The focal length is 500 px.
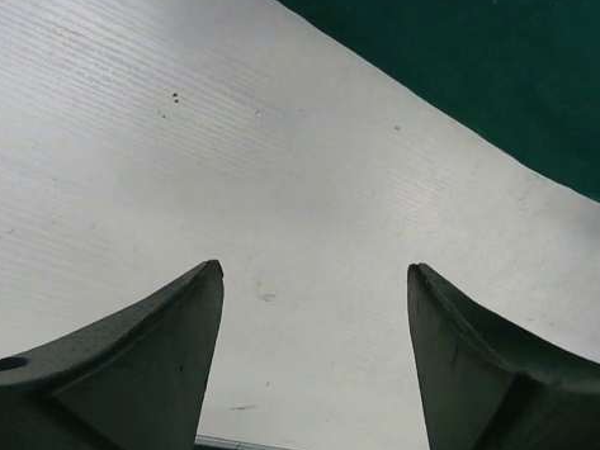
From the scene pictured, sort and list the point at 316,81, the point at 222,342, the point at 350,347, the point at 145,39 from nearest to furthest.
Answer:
1. the point at 145,39
2. the point at 316,81
3. the point at 222,342
4. the point at 350,347

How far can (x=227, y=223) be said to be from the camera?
10.88 inches

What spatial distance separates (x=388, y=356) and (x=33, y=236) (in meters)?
0.243

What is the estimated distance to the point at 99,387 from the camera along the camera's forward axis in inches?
2.93

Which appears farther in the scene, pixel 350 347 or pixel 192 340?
pixel 350 347

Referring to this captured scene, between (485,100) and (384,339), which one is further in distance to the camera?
(384,339)

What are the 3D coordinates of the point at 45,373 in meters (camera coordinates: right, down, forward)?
(-0.035, 0.020, 0.071)

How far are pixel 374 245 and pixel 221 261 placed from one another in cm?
9.2

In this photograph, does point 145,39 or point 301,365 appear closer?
point 145,39

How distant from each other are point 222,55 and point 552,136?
0.172m

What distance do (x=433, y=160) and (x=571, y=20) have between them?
9.6cm

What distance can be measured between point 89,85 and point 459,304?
191mm

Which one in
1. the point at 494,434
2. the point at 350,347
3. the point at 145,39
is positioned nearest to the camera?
the point at 494,434

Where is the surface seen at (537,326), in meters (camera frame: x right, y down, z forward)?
(0.185, 0.079, 0.377)

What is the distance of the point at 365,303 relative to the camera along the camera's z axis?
0.329 meters

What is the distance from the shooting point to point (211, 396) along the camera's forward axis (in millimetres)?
352

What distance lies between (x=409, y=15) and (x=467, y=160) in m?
0.095

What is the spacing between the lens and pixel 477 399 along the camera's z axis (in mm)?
77

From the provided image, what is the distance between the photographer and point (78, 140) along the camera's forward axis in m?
0.237

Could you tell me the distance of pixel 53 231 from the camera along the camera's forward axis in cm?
26.1

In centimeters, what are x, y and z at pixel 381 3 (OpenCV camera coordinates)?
(3.6, -9.9, 21.8)

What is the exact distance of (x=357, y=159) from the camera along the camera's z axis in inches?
10.56

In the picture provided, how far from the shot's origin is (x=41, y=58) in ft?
0.705
